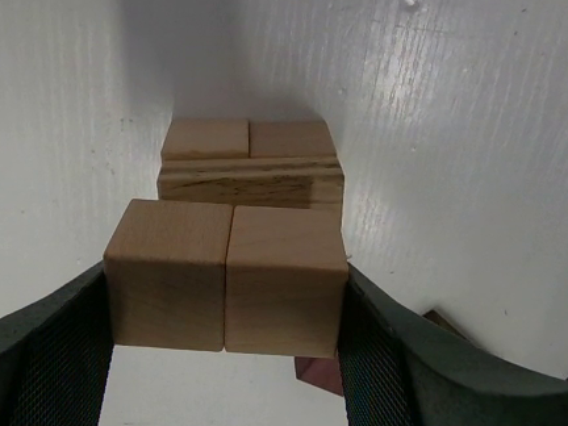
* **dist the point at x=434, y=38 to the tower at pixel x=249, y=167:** 82 mm
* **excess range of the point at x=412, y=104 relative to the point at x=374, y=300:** 85 mm
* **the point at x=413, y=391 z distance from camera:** 77 mm
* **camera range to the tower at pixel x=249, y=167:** 165 mm
